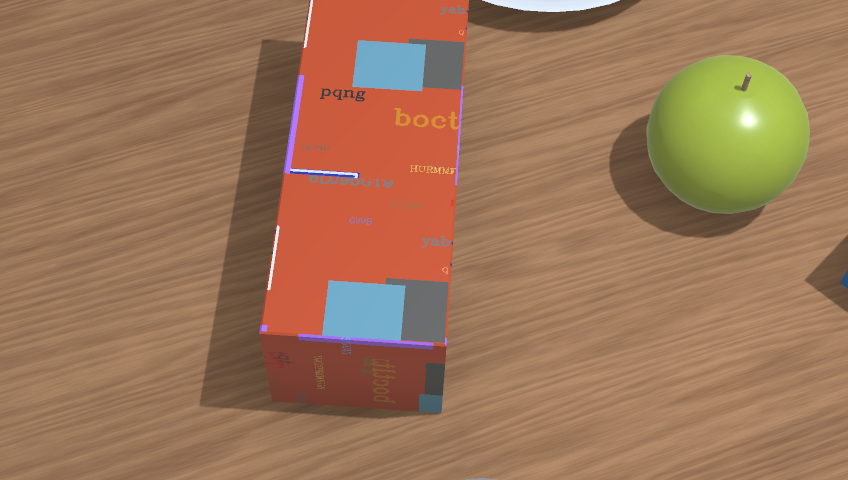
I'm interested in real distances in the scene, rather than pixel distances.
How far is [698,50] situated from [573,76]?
69 millimetres

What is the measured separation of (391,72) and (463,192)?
7.7 centimetres

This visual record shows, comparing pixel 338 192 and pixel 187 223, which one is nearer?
pixel 338 192

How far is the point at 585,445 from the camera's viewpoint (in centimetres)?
55.8

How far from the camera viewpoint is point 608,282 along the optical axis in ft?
1.970

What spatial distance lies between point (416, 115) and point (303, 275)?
3.66 inches

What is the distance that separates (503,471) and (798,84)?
0.263 m

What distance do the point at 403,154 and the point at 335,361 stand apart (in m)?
0.095

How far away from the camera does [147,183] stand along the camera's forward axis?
0.624 meters

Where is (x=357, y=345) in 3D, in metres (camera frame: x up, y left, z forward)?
(-0.042, 0.026, 0.514)

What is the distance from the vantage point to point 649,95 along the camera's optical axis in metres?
0.658

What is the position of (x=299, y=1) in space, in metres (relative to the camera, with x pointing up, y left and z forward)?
(0.126, 0.066, 0.687)

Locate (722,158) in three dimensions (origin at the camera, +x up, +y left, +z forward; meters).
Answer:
(0.036, -0.131, 0.571)

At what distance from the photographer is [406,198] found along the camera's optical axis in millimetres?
544

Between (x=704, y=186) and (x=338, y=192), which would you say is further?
(x=704, y=186)

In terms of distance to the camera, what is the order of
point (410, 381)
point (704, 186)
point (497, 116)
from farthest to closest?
point (497, 116)
point (704, 186)
point (410, 381)

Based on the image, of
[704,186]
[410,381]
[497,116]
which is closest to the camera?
[410,381]

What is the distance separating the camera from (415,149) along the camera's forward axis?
558 millimetres

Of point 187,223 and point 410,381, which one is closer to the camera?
point 410,381

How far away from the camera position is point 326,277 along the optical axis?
0.524 meters

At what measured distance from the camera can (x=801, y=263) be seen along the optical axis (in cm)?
60.8

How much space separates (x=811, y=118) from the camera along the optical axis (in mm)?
653

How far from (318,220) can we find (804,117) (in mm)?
224
